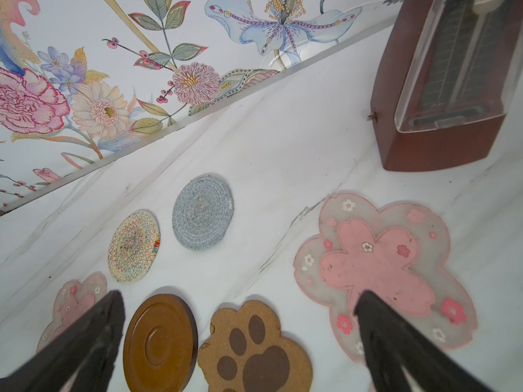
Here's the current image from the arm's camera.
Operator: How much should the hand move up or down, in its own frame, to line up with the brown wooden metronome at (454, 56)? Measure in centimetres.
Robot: Up 7.9 cm.
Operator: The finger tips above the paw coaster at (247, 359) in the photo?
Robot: Yes.
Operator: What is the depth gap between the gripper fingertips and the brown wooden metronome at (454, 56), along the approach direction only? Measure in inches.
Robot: 4.8 in.
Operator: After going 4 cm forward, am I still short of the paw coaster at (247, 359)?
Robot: Yes.
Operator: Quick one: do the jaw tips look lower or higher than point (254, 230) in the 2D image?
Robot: Lower.
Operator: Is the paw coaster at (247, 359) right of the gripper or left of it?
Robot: Right.
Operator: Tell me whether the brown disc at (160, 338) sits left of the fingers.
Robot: Yes.
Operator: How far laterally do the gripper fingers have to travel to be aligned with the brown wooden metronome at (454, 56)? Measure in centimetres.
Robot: Right 15.8 cm.
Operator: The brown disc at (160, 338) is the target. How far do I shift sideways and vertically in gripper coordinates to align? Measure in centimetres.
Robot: Left 9.5 cm / down 22.6 cm.
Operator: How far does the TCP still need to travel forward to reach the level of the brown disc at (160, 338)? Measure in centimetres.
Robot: 11.8 cm.
